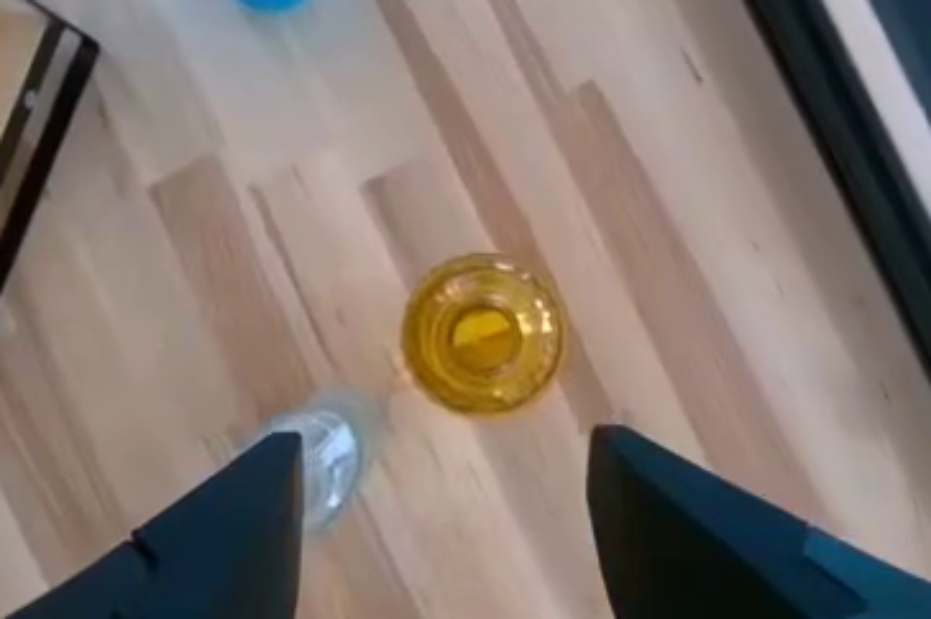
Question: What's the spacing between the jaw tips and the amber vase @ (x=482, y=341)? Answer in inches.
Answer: 6.9

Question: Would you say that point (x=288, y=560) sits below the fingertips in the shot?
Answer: yes

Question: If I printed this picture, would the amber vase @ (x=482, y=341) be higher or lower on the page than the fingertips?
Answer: higher

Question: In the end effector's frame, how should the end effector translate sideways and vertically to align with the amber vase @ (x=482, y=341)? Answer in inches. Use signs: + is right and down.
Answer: (1.1, 2.0)

